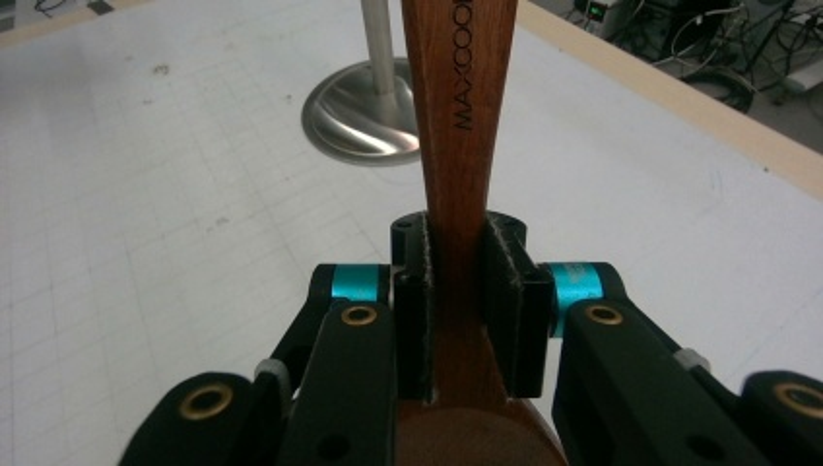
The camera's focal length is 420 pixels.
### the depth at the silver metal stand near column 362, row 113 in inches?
13.8

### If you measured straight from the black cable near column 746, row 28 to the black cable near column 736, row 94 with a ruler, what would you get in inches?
7.7

